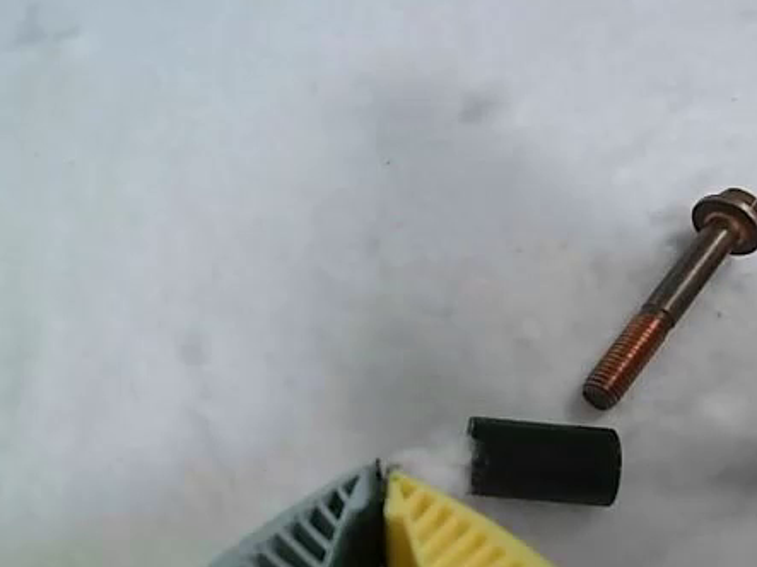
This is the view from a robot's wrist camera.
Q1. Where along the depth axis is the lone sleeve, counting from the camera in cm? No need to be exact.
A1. About 17 cm

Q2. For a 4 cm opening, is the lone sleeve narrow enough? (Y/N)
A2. Y

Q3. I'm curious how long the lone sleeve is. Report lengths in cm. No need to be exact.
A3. About 3 cm

